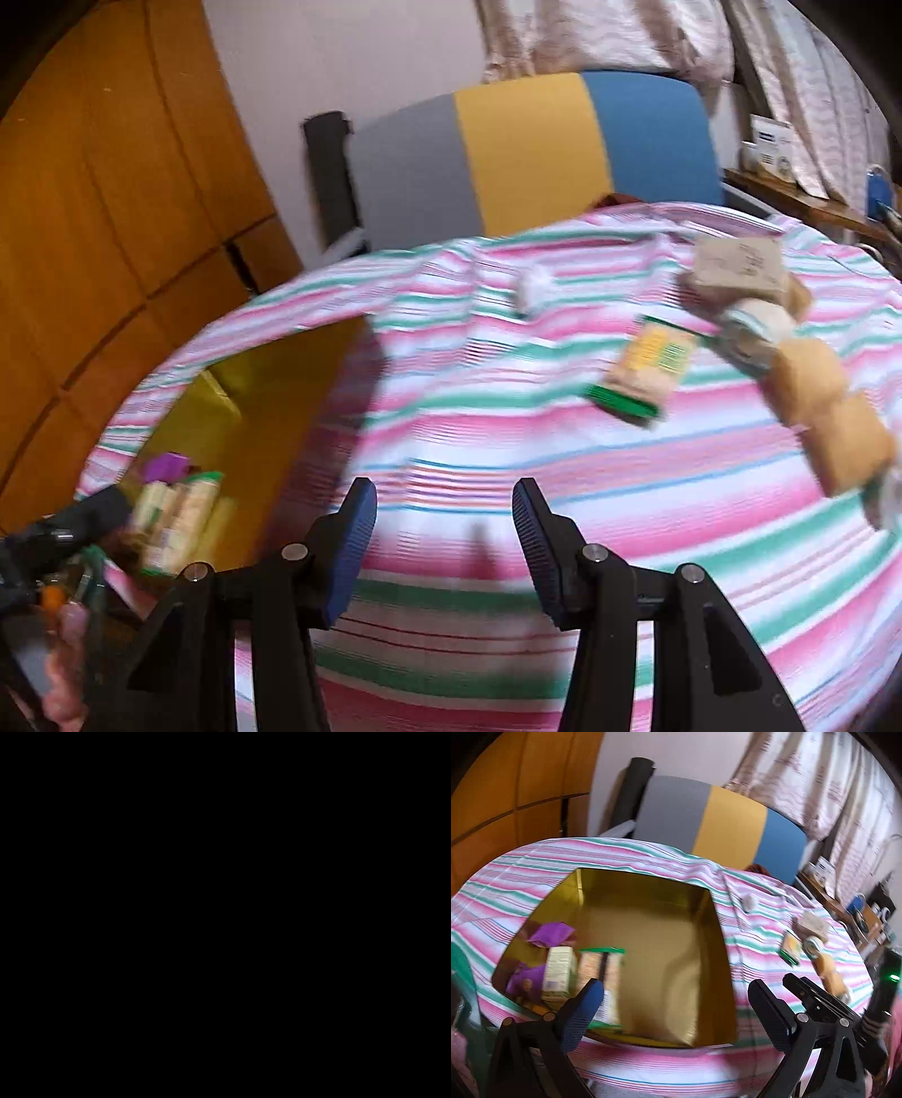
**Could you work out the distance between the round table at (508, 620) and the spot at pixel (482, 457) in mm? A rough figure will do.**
Roughly 100 mm in a straight line.

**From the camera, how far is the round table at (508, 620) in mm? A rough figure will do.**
It's roughly 136 mm from the lens.

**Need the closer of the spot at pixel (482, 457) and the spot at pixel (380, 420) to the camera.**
The spot at pixel (482, 457) is in front.

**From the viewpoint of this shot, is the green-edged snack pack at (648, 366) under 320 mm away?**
Yes.

